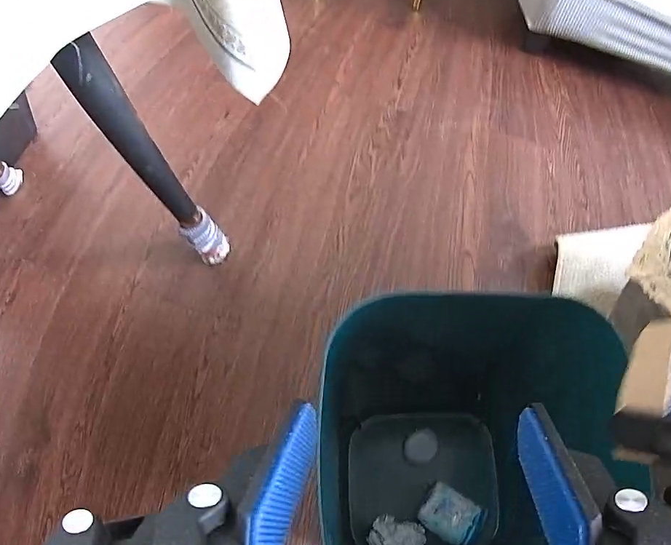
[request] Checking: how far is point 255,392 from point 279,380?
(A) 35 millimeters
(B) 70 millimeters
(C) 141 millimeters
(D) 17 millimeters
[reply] (A) 35 millimeters
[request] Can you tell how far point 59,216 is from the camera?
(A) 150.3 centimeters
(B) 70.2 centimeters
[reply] (B) 70.2 centimeters
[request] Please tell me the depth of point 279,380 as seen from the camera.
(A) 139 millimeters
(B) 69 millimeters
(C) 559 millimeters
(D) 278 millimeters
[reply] (C) 559 millimeters
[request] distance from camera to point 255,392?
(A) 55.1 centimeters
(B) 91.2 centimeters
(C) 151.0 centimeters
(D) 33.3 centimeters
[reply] (A) 55.1 centimeters
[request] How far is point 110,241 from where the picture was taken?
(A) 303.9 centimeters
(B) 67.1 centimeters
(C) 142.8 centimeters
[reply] (B) 67.1 centimeters
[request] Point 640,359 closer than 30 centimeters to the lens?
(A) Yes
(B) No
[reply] (A) Yes
